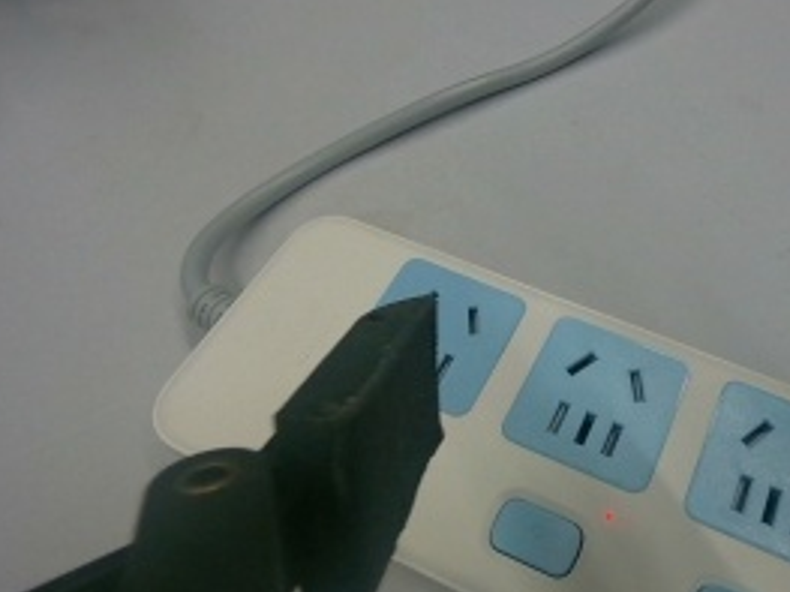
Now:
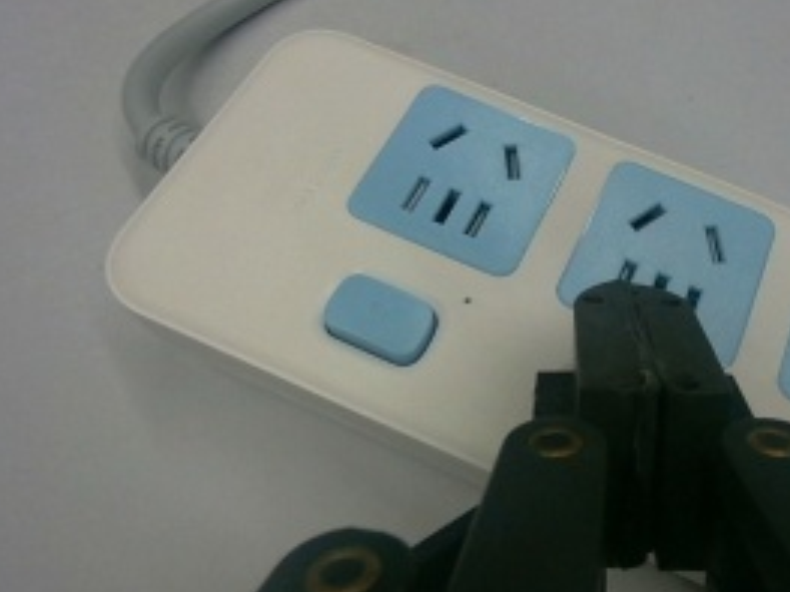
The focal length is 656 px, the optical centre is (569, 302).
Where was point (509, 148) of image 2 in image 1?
[471, 309]
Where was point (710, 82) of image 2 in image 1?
[663, 235]
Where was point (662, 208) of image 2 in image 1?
[594, 356]
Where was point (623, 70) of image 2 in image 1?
[588, 228]
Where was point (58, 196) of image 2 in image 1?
[126, 348]
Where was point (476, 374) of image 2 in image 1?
[432, 498]
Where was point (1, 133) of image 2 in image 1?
[89, 298]
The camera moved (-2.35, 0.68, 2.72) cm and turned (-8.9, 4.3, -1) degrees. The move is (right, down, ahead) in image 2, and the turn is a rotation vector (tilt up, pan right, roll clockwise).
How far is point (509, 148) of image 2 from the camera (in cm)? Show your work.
Match in image 1: (471, 309)
Lens distortion: small
With the camera's turn undone = (471, 309) rotated by (8.9, -4.3, 1) degrees = (419, 204)
Parallax in x = 419 - 509 = -90 px
Pixels from centre = 419 - 569 = -150 px
Depth = (focal length * move right - pixels from centre * move ahead) / parallax = (656 * (-2.35) - (-150) * 2.72) / (-90) = (-1541.6 - (-408)) / (-90) = -1133.6 / (-90) = 12.6 cm
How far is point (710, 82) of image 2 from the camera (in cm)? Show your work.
Match in image 1: (663, 235)
Lens distortion: small
With the camera's turn undone = (663, 235) rotated by (8.9, -4.3, 1) degrees = (617, 132)
Parallax in x = 617 - 710 = -93 px
Pixels from centre = 617 - 569 = 48 px
Depth = (focal length * move right - pixels from centre * move ahead) / parallax = (656 * (-2.35) - 48 * 2.72) / (-93) = (-1541.6 - 130.56) / (-93) = -1672.16 / (-93) = 18.0 cm
